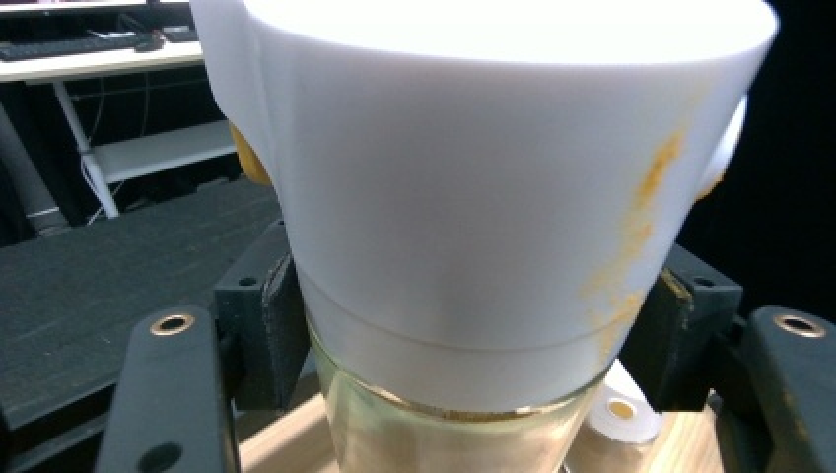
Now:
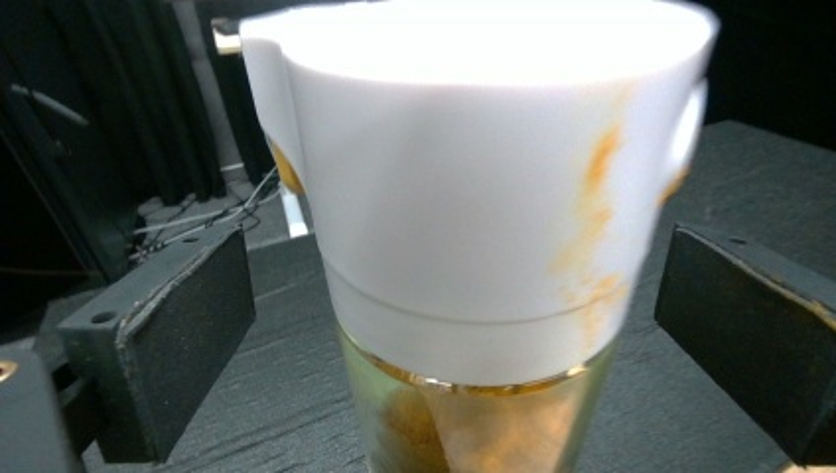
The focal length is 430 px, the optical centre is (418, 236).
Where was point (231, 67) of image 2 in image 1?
[26, 97]
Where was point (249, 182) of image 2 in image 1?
[69, 226]
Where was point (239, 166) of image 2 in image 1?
[54, 211]
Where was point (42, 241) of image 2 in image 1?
out of view
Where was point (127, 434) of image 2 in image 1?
on the gripper
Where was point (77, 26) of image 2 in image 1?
out of view
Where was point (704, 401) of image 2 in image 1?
hidden
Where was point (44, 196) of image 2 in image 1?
out of view
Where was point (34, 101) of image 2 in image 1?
out of view
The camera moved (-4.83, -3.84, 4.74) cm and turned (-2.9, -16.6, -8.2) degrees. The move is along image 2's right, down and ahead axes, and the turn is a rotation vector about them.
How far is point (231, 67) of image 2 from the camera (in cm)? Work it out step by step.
Match in image 1: (26, 97)
Lens distortion: small
Corrected for the turn = (26, 97) rotated by (2.9, 16.6, 8.2) degrees = (225, 61)
Parallax in x = 225 - 231 = -6 px, too small to triangulate
Depth ≈ 159.0 cm
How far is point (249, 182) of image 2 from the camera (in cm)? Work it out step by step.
Match in image 1: (69, 226)
Lens distortion: small
Corrected for the turn = (69, 226) rotated by (2.9, 16.6, 8.2) degrees = (244, 173)
Parallax in y = 173 - 182 = -9 px, too small to triangulate
Depth ≈ 187.9 cm
